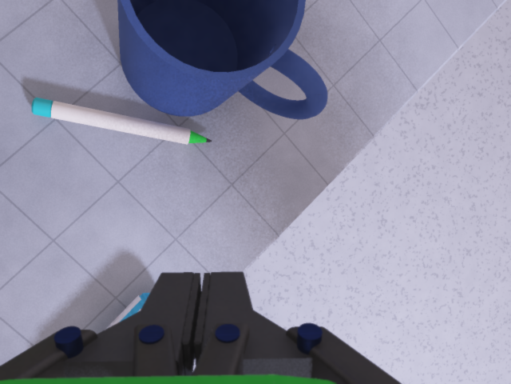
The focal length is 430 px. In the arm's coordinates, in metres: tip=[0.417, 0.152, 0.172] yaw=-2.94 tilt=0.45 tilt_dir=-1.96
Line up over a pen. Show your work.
Pen: at (115, 122)
Going straight down, the gripper lands at: (157, 223)
Offset right in the picture ≈ -0.023 m
Offset up in the picture ≈ 0.057 m
Picture right, in the arm's axes = (cos(yaw), sin(yaw)) = (cos(-2.94), sin(-2.94)) = (-0.980, -0.200)
Picture up, in the arm's axes = (-sin(yaw), cos(yaw)) = (0.200, -0.980)
Move = offset right * picture right + offset up * picture up = -0.023 * (-0.980, -0.200) + 0.057 * (0.200, -0.980) = (0.034, -0.051) m
Goal = tip + move = (0.417, 0.152) + (0.034, -0.051) = (0.451, 0.101) m
Length of the move = sqrt(0.034^2 + (-0.051)^2) = 0.061 m
Already lined up (within 0.02 m)? 0.061 >= 0.02, so no
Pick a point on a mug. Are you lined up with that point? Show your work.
Mug: at (215, 49)
Going straight down, the gripper lands at: (157, 223)
Offset right in the picture ≈ 0.033 m
Offset up in the picture ≈ 0.102 m
Picture right, in the arm's axes = (cos(yaw), sin(yaw)) = (cos(-2.94), sin(-2.94)) = (-0.980, -0.200)
Picture up, in the arm's axes = (-sin(yaw), cos(yaw)) = (0.200, -0.980)
Move = offset right * picture right + offset up * picture up = 0.033 * (-0.980, -0.200) + 0.102 * (0.200, -0.980) = (-0.012, -0.107) m
Goal = tip + move = (0.417, 0.152) + (-0.012, -0.107) = (0.405, 0.045) m
Length of the move = sqrt((-0.012)^2 + (-0.107)^2) = 0.108 m
Lined up (within 0.02 m)? 0.108 >= 0.02, so no
